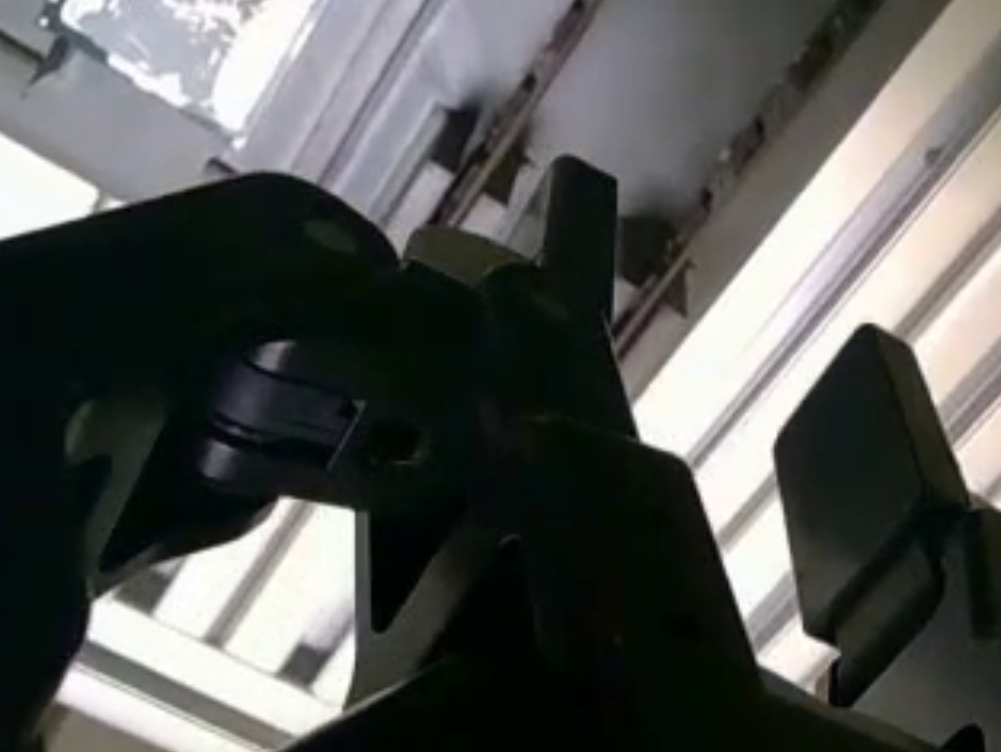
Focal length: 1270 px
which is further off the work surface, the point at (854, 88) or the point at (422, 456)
the point at (422, 456)
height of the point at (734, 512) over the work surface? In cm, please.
0.0 centimeters
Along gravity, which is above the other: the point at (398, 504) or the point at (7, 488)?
the point at (7, 488)
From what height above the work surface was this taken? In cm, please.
21.5 centimeters
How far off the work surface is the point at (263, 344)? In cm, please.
13.2 centimeters
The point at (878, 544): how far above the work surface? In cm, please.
11.7 centimeters
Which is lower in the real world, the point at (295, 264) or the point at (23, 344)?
the point at (295, 264)
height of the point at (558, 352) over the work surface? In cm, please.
11.7 centimeters
